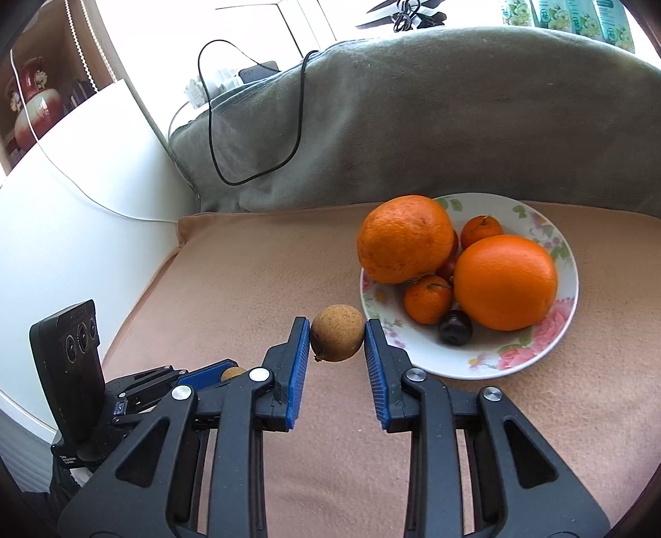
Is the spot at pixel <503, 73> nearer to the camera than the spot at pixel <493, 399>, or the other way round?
the spot at pixel <493, 399>

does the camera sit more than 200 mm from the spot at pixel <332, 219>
yep

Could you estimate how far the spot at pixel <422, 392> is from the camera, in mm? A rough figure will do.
70 mm

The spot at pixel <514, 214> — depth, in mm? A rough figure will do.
189 mm

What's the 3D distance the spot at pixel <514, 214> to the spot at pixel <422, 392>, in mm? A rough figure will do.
204 mm

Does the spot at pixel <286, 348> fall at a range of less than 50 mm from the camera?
nope

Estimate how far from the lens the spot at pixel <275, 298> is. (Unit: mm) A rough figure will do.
274 mm

